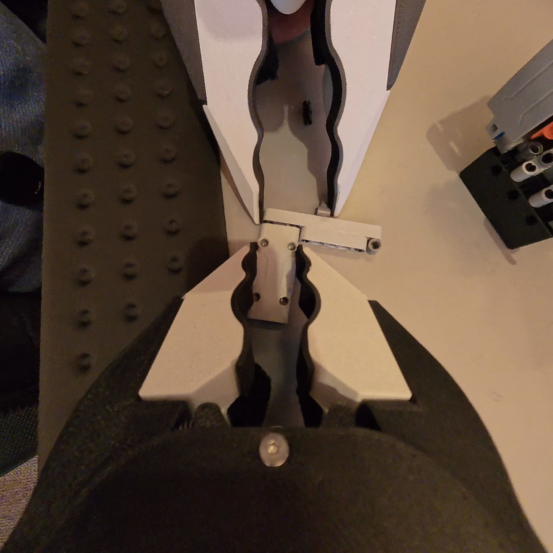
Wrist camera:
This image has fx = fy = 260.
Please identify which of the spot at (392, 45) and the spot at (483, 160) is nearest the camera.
the spot at (392, 45)

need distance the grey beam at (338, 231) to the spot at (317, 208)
19 millimetres

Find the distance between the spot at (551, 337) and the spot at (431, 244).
83 millimetres

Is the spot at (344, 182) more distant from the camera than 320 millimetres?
no

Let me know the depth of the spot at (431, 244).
155 millimetres

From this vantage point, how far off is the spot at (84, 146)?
146 millimetres

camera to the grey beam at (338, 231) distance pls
152 millimetres

